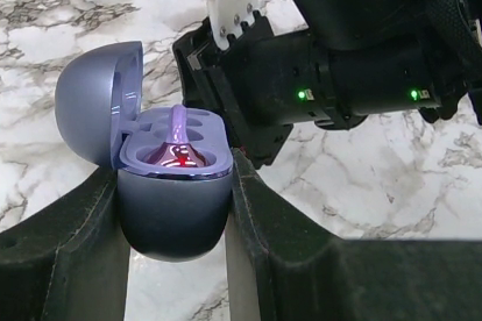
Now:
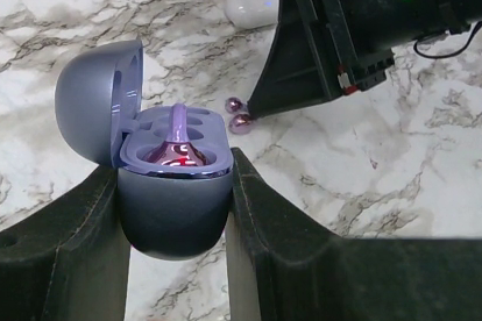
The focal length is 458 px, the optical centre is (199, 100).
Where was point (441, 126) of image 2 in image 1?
[454, 165]
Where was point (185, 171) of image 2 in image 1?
moved
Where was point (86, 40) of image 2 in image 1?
hidden
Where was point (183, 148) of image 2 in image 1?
moved
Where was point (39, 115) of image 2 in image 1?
hidden
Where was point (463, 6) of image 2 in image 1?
moved
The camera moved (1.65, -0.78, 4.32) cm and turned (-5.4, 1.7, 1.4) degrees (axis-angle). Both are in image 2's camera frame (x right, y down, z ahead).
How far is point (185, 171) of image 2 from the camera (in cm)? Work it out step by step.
Same point in image 1: it moved, so can't triangulate
Depth ≈ 11.5 cm
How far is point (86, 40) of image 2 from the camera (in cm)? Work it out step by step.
Same point in image 1: hidden, so can't triangulate
Depth ≈ 36.1 cm
